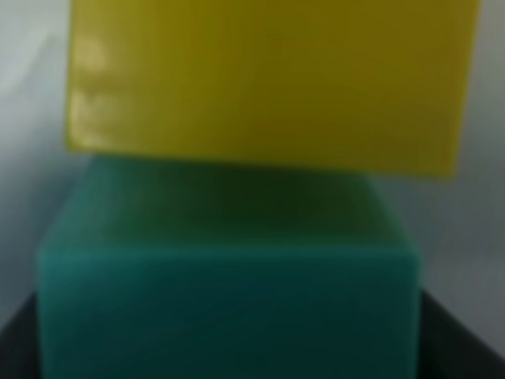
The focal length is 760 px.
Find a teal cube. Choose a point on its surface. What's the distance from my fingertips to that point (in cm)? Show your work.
Where the fingertips would meet: at (212, 309), depth ≈ 12.0 cm
Teal cube: at (206, 289), depth ≈ 8.6 cm
Ahead = object depth - fingertip depth = 8.6 - 12.0 = -3.4 cm
Right of the fingertips ≈ -0.2 cm
Down from the fingertips ≈ -1.1 cm
Straight-line distance = √(ahead² + right² + down²) = √((-3.4)² + (-0.2)² + (-1.1)²) = 3.6 cm
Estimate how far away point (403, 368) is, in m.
0.088
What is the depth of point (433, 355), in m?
0.092
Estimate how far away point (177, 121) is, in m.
0.090
